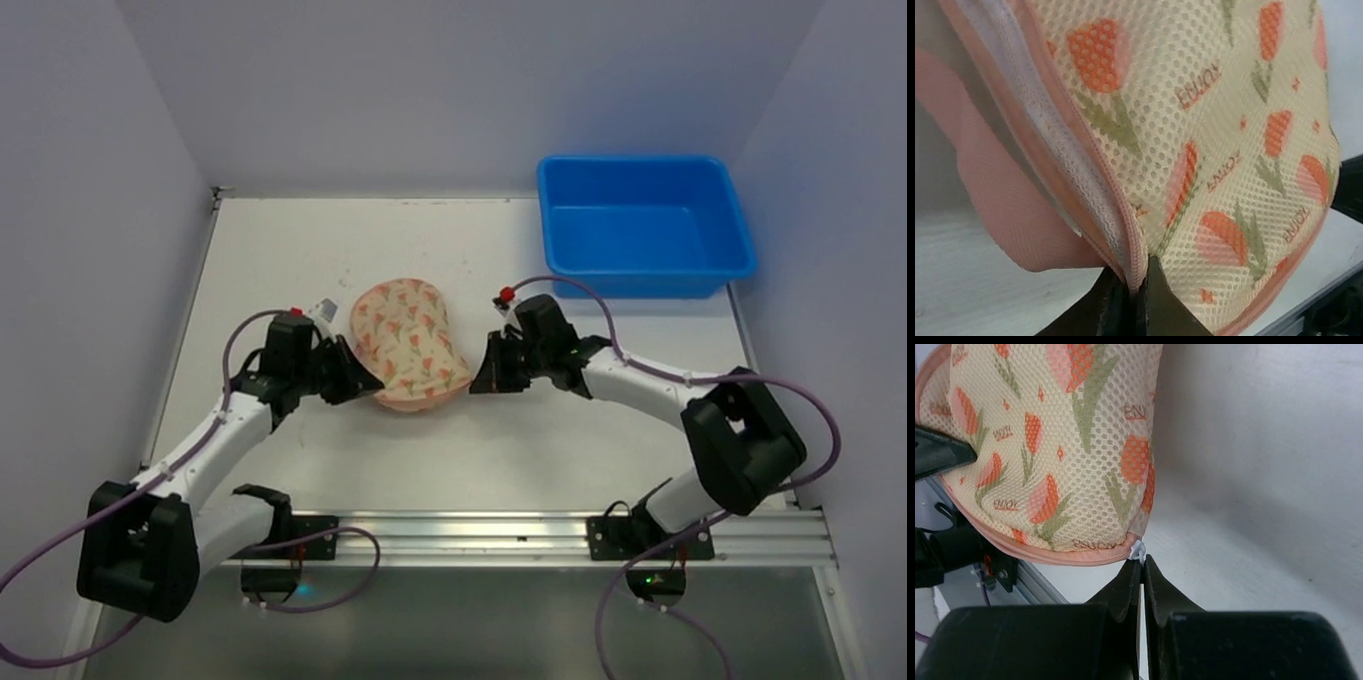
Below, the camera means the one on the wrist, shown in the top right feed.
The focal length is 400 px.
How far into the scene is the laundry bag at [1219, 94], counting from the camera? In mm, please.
157 millimeters or so.
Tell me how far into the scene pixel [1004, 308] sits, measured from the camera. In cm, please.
That's 21.1 centimeters.
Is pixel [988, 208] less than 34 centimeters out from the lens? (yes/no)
yes
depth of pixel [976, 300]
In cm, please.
Roughly 20.1 centimeters from the viewpoint.
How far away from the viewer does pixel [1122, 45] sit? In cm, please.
Approximately 13.4 centimeters.
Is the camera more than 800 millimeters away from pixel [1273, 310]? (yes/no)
no
